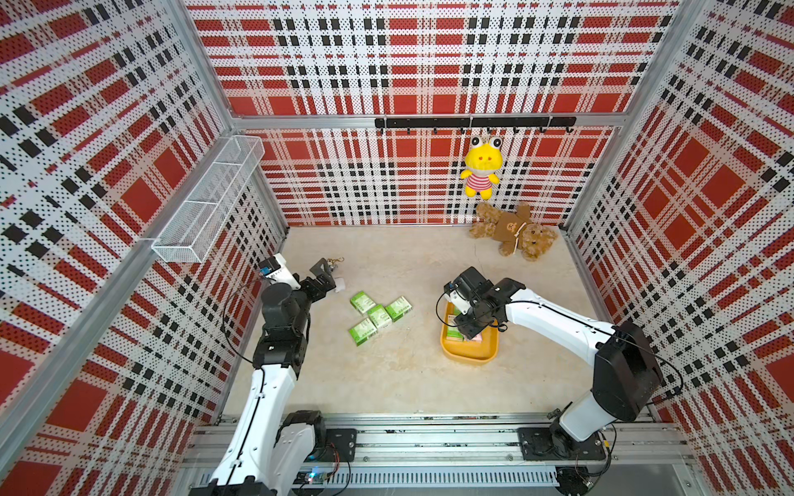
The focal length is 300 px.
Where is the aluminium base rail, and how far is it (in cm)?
(400, 452), 74.3 cm
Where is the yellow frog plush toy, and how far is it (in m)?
(480, 177), 0.999 m
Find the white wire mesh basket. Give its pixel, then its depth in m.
(193, 230), 0.709 m
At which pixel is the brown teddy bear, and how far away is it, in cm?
(515, 232), 111.4 cm
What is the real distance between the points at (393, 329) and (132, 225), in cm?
67.6
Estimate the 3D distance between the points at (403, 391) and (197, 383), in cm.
53.9
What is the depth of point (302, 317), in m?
0.640
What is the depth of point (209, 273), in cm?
83.9
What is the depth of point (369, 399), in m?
0.825
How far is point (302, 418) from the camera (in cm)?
66.1
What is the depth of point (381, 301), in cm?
100.7
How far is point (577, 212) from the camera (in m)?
1.182
